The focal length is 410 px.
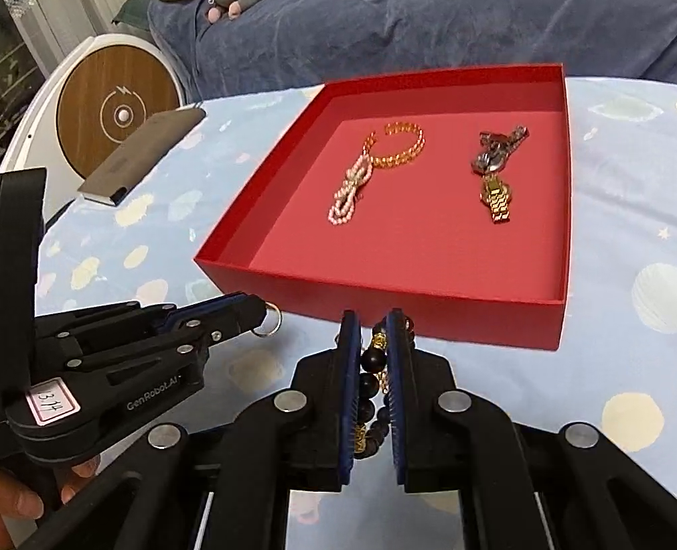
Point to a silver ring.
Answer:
[272,319]

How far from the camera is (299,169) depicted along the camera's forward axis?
37.5 centimetres

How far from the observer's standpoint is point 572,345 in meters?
0.199

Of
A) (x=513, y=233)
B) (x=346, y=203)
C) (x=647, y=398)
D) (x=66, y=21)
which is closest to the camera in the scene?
(x=647, y=398)

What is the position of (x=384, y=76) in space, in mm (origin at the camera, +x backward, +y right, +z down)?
(-364, 42, -190)

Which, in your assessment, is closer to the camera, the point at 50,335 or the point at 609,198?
the point at 50,335

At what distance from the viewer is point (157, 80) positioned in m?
1.123

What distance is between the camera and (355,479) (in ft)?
0.655

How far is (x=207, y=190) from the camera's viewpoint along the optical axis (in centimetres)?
43.8

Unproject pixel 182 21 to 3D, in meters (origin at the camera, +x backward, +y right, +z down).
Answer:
(-1.089, -0.531, -0.798)

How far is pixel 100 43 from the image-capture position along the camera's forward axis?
0.930 meters

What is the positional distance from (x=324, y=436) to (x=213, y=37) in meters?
1.303

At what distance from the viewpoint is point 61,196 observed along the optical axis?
0.983m

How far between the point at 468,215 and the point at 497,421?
0.231 m

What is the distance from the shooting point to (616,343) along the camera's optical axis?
0.187 meters

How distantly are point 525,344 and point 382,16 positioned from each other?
33.02 inches

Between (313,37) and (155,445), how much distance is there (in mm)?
1029

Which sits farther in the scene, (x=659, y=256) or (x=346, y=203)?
(x=346, y=203)
